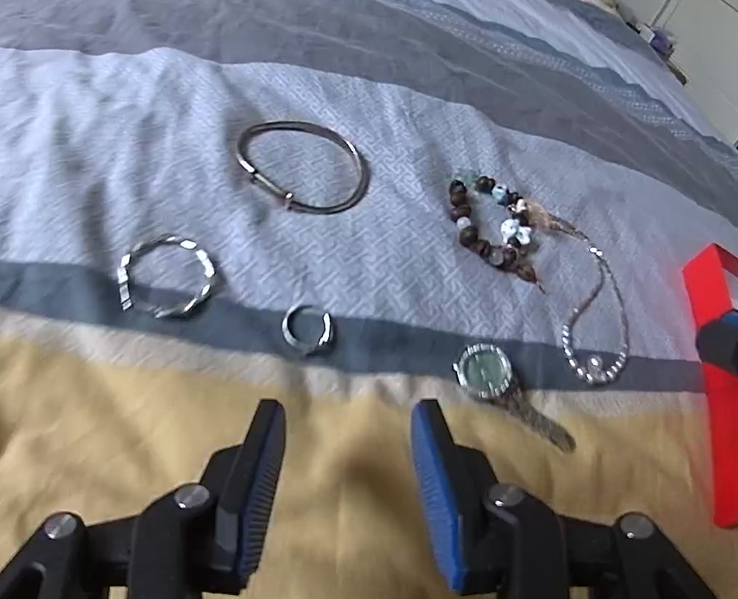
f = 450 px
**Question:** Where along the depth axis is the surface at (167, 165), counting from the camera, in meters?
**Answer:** Around 0.193m.

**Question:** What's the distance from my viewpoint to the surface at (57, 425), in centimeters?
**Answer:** I'd say 12.4cm.

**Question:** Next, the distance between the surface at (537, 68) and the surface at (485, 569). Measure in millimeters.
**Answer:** Close to 474mm.

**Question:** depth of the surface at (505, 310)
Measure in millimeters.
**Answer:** Around 210mm.

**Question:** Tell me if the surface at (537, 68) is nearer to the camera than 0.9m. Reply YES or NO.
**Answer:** YES

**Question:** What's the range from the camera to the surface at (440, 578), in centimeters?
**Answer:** Depth: 13.3cm.

